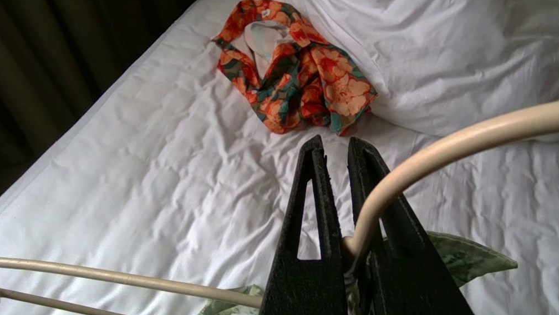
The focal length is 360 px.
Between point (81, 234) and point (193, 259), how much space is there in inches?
7.64

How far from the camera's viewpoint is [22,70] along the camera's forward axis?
4.090 ft

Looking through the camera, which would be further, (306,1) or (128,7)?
(128,7)

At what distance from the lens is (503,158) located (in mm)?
729

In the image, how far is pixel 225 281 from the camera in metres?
0.577

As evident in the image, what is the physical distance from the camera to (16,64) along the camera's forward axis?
1.218 metres

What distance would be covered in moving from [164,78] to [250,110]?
220 mm

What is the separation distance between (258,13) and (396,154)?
1.574 ft

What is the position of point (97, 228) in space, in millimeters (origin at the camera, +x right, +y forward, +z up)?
(-306, 631, -121)

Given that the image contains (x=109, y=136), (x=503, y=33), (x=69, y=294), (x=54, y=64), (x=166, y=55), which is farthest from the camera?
(x=54, y=64)

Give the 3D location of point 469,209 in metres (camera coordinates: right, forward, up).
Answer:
(0.366, 0.658, -0.101)

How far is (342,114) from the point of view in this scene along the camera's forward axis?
0.714 m

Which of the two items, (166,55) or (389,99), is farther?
(166,55)

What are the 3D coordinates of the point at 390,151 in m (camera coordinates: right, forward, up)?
(0.236, 0.746, 0.011)

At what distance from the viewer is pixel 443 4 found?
0.651 metres

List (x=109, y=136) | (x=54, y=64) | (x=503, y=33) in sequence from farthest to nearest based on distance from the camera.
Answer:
(x=54, y=64) → (x=109, y=136) → (x=503, y=33)

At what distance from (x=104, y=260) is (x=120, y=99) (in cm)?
36.9

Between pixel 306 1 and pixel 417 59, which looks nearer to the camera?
pixel 417 59

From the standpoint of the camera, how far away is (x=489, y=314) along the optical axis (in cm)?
53.9

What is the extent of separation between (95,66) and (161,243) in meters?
1.147

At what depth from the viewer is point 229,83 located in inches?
33.44

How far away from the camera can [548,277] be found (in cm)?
57.3

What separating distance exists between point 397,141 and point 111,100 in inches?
24.89
